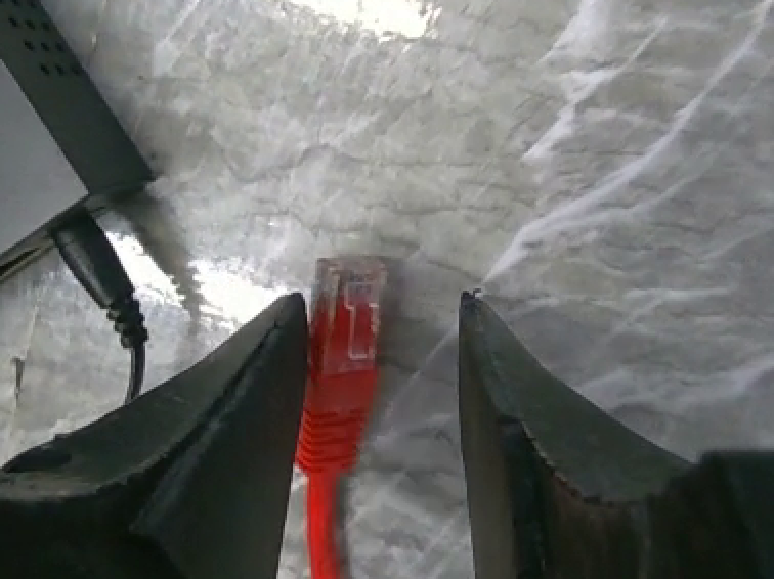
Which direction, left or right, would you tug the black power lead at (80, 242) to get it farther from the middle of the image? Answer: left
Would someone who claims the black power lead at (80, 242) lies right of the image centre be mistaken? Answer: yes
